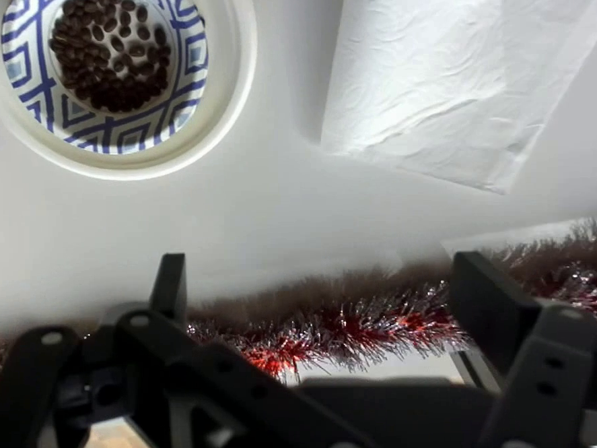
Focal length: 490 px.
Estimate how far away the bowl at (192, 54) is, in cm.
37.8
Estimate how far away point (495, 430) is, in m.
0.074
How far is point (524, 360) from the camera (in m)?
0.093
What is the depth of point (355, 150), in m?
0.433
